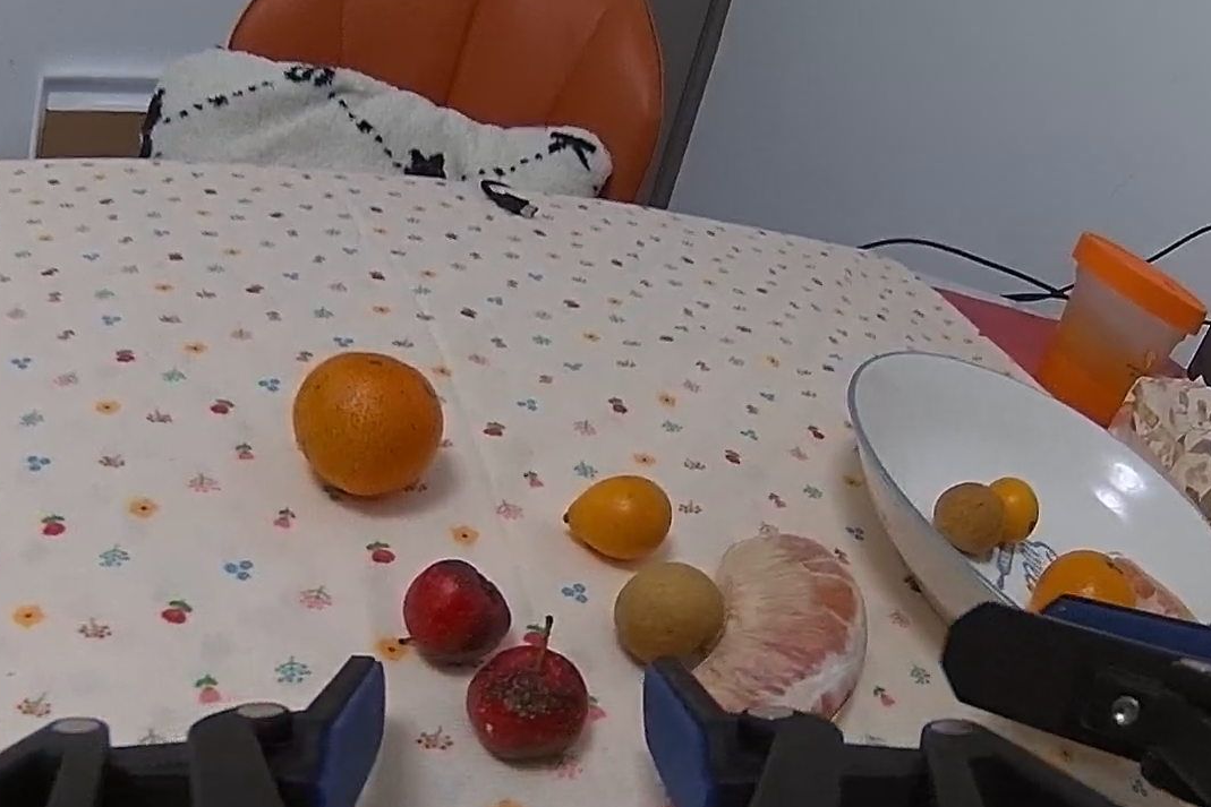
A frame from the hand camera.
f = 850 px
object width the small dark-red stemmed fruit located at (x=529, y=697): 0.025 metres
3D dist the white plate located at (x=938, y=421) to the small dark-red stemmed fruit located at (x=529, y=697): 0.245 metres
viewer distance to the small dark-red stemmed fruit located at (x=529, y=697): 0.168 metres
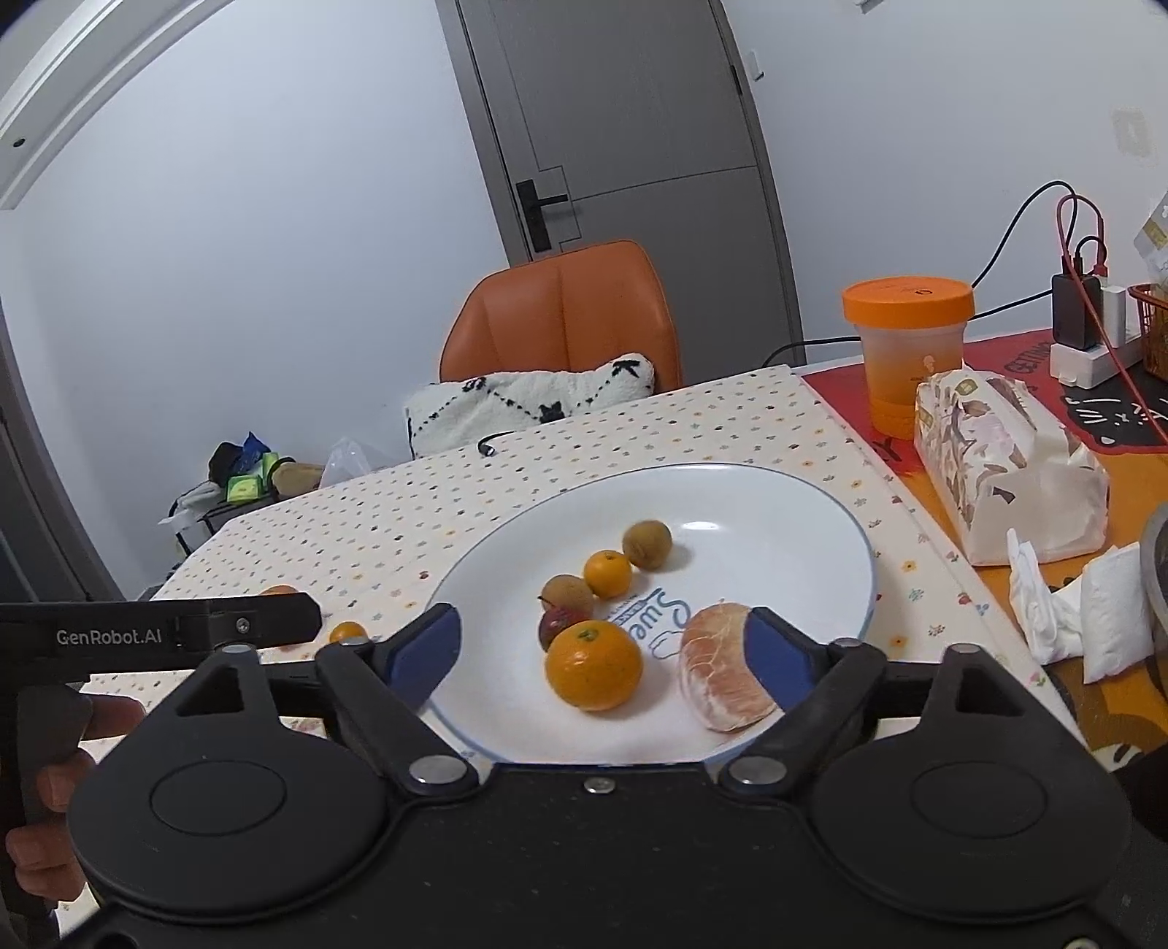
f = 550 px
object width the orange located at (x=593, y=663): 0.038 metres
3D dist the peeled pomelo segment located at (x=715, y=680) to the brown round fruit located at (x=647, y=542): 0.106 metres
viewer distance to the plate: 0.273 metres
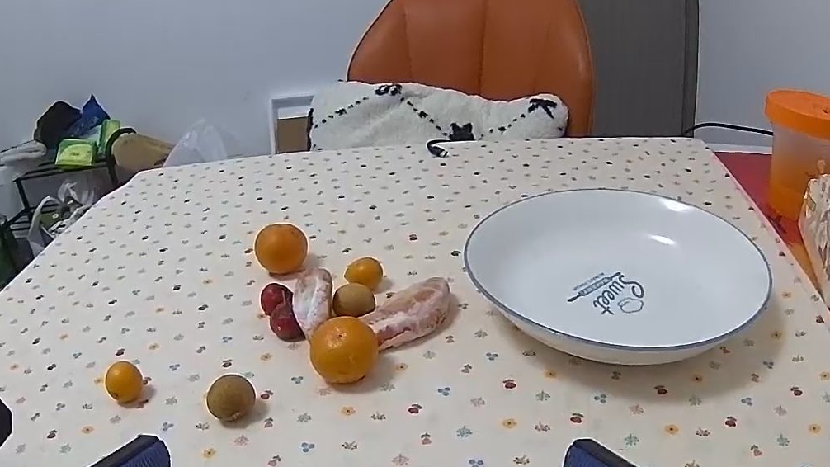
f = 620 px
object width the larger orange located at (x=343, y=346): 0.039 metres
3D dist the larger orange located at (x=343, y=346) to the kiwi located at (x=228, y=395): 0.070 metres
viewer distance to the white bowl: 0.413 metres
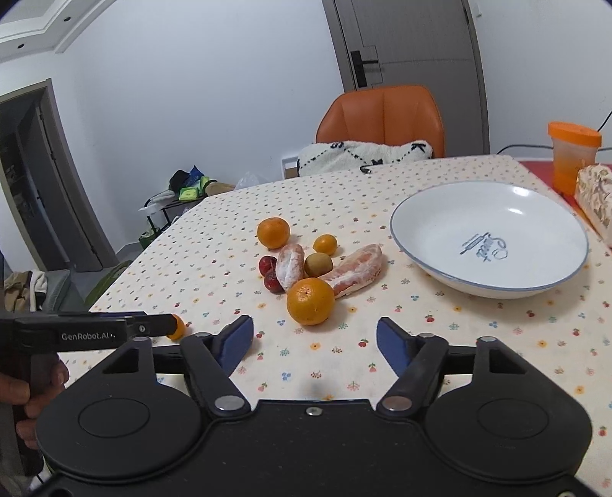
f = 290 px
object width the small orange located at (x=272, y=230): 0.040 metres
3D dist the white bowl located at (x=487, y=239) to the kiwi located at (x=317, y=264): 0.183 metres
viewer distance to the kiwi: 0.277 metres
